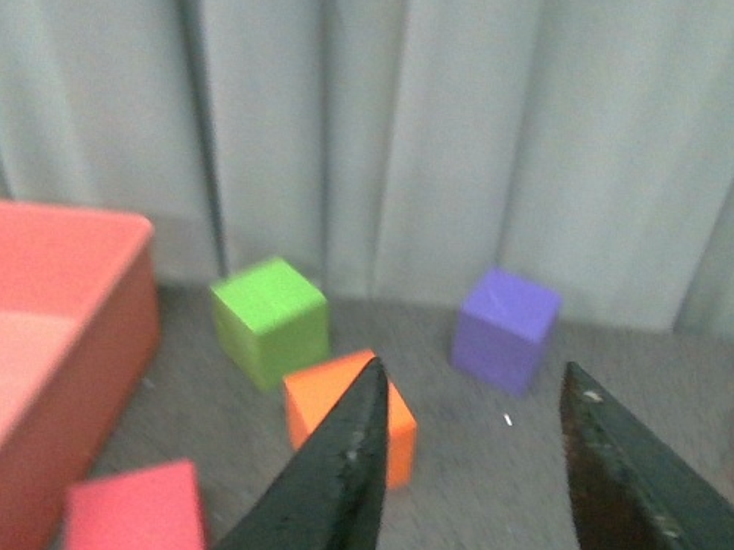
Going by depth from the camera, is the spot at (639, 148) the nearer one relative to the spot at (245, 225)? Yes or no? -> yes
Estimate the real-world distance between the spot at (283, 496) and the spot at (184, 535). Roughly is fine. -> About 11 inches.
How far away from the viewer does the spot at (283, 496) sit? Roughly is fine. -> 3 inches, roughly.
